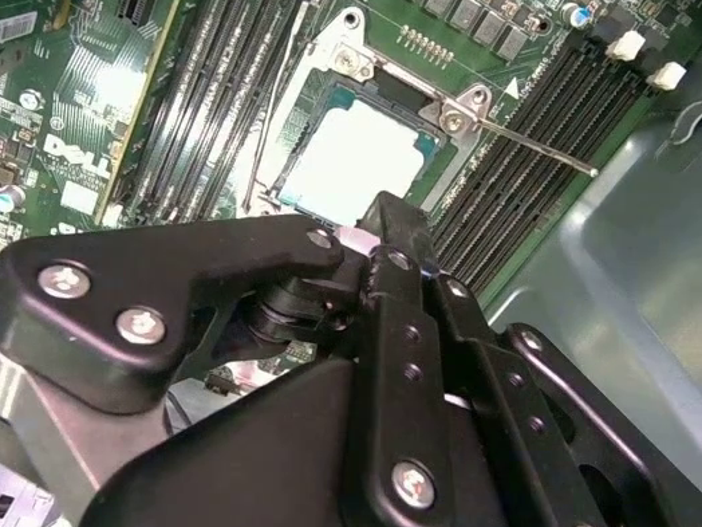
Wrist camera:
Measured from the camera, pixel (x=637, y=46) is 177 mm away.
The straight-line distance between pixel (x=482, y=122) and the thin lever at pixel (x=541, y=146) is 28 mm.
From the viewpoint of this photo, the thin lever at pixel (x=541, y=146) is 210 mm away.
The segment joining pixel (x=421, y=227) and pixel (x=637, y=46) has a length of 103 mm.
